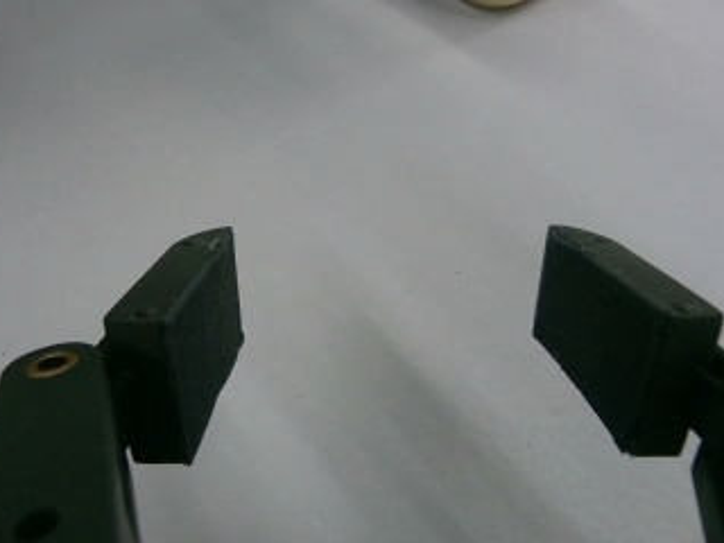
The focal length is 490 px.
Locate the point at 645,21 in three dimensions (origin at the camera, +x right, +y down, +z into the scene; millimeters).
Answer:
(142, -125, 247)

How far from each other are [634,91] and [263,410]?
0.206 metres

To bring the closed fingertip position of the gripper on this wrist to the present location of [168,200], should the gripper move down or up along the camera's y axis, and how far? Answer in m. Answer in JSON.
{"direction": "up", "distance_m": 0.035}

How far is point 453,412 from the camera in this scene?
0.462 feet

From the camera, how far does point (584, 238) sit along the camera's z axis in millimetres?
98

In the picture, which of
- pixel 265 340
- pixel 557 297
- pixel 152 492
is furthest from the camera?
pixel 265 340

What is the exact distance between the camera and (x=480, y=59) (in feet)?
0.749

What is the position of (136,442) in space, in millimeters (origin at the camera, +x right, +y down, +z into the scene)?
(-36, 27, 77)

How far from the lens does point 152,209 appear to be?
17.8 cm

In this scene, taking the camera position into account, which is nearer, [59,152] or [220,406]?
[220,406]

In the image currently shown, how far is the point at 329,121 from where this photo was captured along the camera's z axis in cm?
20.5

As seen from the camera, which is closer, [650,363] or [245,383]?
[650,363]

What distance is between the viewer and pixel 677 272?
168mm

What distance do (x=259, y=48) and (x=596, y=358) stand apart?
0.679 feet

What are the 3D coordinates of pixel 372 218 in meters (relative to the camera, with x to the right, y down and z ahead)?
(0.004, -0.019, 0.178)

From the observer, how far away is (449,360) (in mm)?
150

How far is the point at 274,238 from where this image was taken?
0.565ft

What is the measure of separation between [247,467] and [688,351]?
10.7cm

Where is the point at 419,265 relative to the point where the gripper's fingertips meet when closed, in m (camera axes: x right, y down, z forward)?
(0.013, -0.010, 0.055)

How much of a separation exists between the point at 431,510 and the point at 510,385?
0.140 ft

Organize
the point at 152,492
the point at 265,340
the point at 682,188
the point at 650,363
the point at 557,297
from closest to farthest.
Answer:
the point at 650,363, the point at 557,297, the point at 152,492, the point at 265,340, the point at 682,188

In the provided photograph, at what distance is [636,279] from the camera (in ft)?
0.271

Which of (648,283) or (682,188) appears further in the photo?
(682,188)

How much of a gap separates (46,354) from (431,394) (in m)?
0.101

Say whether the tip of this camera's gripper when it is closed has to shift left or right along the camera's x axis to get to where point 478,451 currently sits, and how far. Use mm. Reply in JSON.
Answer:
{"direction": "right", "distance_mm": 25}

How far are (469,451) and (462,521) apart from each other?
1.8 centimetres

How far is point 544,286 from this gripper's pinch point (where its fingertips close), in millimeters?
33
